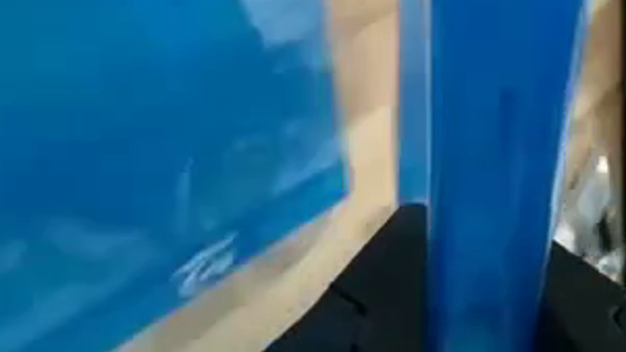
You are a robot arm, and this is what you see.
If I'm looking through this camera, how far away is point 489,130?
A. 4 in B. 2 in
B
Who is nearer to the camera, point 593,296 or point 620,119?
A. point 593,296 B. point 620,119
A
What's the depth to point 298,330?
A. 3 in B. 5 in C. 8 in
A
